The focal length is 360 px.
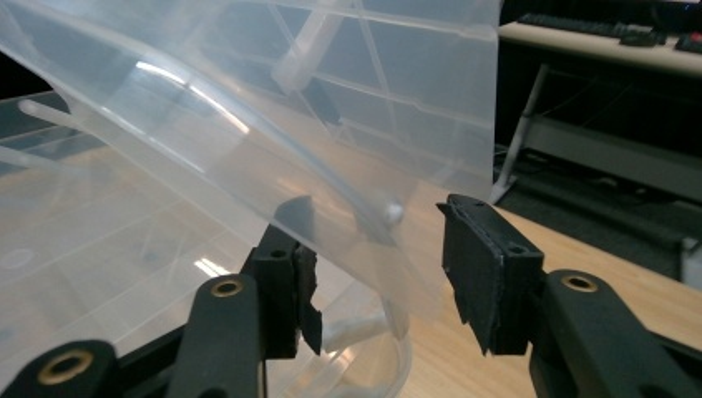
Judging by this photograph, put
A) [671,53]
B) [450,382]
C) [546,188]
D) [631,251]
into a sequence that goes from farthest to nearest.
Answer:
[546,188] → [631,251] → [671,53] → [450,382]

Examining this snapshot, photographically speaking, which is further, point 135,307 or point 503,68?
point 503,68

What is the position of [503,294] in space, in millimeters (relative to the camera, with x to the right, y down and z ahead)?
(31, 19, 73)

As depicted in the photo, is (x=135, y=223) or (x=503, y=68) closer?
(x=135, y=223)

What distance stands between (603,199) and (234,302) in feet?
6.776

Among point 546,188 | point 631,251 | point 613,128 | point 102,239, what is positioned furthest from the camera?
point 546,188

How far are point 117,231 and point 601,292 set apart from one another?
0.442 meters

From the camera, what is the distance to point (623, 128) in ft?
5.198

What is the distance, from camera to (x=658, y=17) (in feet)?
3.982

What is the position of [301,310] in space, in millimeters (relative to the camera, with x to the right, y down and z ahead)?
(-11, 25, 80)

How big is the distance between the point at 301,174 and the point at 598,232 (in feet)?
5.843

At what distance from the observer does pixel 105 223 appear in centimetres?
39.7

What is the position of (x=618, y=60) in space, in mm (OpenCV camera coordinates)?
(661, -343, 887)

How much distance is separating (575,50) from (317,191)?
3.617ft

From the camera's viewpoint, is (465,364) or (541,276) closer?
(541,276)

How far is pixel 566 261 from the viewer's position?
410mm

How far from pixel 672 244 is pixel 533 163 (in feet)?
2.323

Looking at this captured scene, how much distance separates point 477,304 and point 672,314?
1.355 ft

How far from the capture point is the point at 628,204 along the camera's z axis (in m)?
1.699

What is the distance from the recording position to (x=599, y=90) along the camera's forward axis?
1.561 meters

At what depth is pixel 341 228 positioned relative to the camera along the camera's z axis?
8.8 centimetres

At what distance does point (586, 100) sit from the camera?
160.2cm

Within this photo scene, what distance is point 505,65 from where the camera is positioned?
1.809 meters
